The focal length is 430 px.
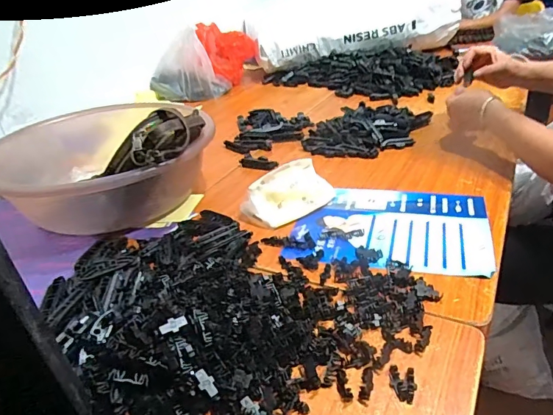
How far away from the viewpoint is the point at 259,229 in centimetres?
67.2

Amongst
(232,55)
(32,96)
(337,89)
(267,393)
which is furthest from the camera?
(32,96)

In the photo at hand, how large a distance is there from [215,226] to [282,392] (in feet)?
1.019

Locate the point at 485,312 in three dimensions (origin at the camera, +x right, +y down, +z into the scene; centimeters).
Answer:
(23.6, 11.8, 47.1)

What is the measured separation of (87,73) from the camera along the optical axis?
67.17 inches

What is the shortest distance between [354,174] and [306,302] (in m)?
0.351

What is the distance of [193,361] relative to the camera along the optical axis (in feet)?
1.338

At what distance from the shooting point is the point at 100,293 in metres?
0.545

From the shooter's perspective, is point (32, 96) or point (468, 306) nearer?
point (468, 306)

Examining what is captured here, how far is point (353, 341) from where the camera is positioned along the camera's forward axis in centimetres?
45.7

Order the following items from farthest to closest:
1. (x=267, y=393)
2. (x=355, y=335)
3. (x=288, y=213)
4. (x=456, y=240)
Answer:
(x=288, y=213) → (x=456, y=240) → (x=355, y=335) → (x=267, y=393)

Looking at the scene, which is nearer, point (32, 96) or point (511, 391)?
point (511, 391)

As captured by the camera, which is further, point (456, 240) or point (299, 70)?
point (299, 70)

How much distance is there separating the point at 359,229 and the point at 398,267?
10.5 cm

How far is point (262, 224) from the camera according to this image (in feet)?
2.222

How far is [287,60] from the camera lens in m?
1.361

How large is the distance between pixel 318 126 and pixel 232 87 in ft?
1.565

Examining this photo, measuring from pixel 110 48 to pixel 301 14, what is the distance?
81.7 cm

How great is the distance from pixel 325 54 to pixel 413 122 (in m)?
0.559

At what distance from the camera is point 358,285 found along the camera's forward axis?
20.72 inches

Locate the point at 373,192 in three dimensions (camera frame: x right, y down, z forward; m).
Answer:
(0.165, -0.026, 0.727)

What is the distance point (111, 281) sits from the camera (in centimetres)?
55.0

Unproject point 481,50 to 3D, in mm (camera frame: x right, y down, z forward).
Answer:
(420, -322, 857)
